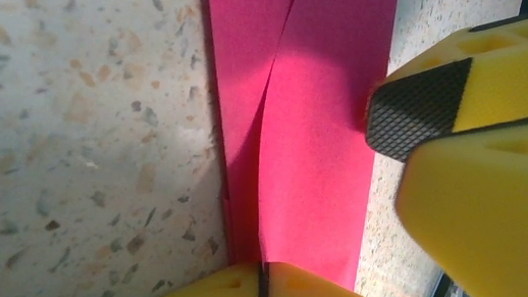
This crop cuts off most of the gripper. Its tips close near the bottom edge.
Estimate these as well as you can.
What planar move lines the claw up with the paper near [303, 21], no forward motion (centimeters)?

right: 0.8; up: 5.6

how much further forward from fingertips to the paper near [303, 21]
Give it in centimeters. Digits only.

2.1

